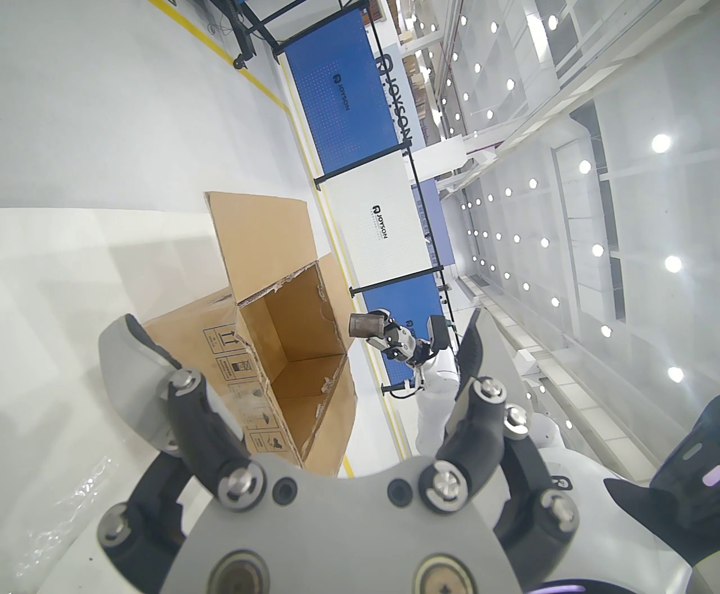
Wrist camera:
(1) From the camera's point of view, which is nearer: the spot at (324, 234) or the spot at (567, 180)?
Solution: Looks like the spot at (324, 234).
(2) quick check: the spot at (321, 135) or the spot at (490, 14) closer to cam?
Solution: The spot at (321, 135) is closer to the camera.
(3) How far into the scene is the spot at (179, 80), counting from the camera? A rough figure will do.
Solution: Roughly 1.4 m.
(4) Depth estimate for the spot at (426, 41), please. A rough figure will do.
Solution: That's 5.1 m.
